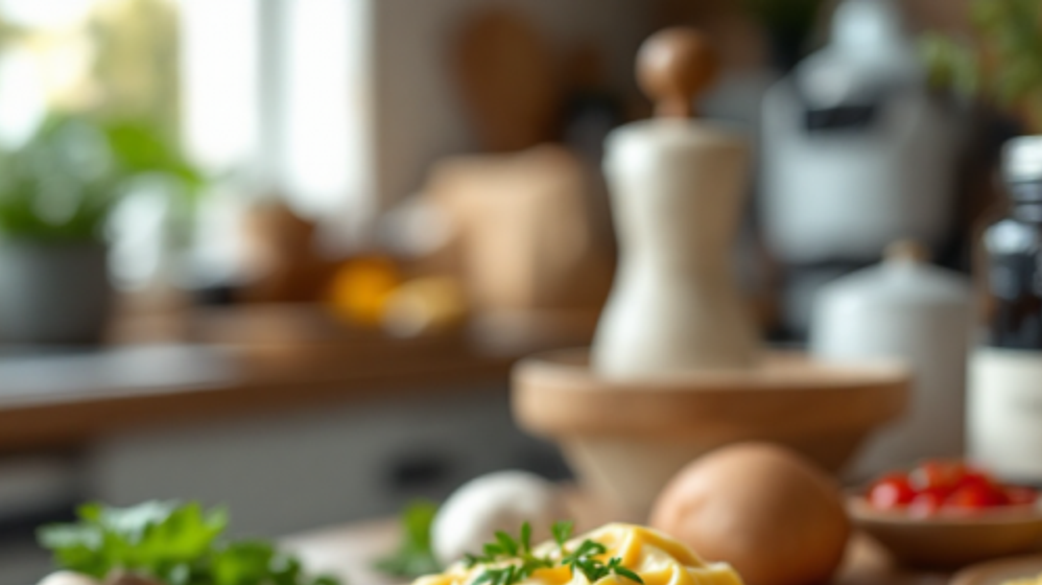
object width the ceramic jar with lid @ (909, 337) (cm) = 6.3
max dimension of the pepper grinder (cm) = 13.2
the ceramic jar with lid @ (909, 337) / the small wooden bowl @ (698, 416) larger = small wooden bowl
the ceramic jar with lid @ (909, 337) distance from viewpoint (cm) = 100.8
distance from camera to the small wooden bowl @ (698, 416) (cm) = 86.8
